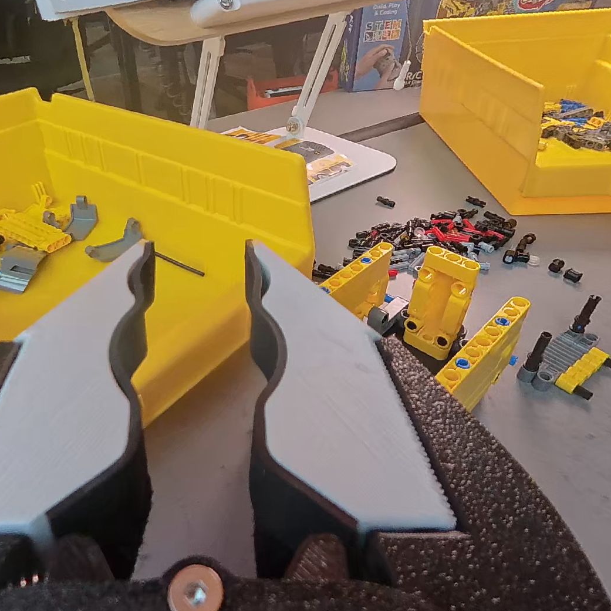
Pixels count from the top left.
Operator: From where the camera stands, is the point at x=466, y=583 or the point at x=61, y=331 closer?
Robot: point at x=466, y=583
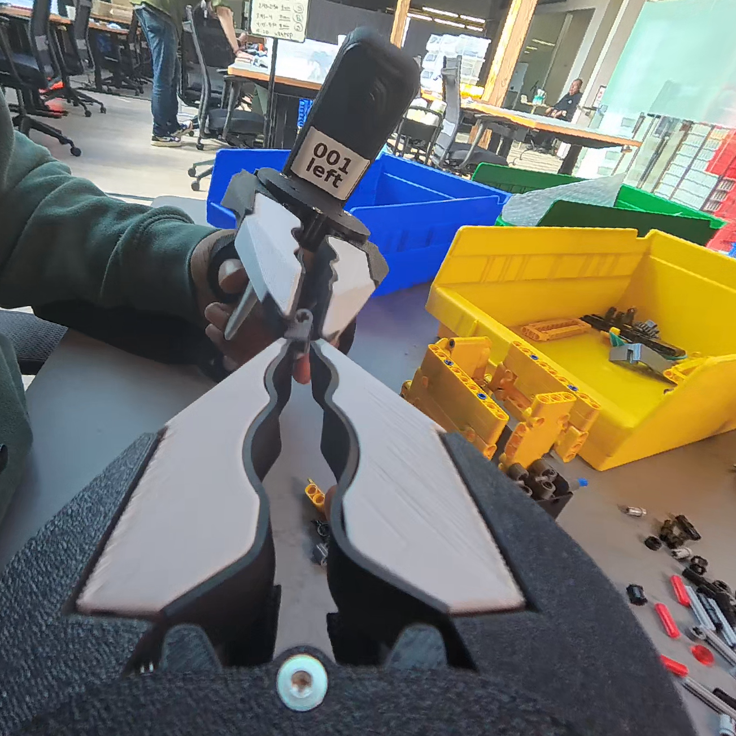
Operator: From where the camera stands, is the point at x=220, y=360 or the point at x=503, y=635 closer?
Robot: point at x=503, y=635
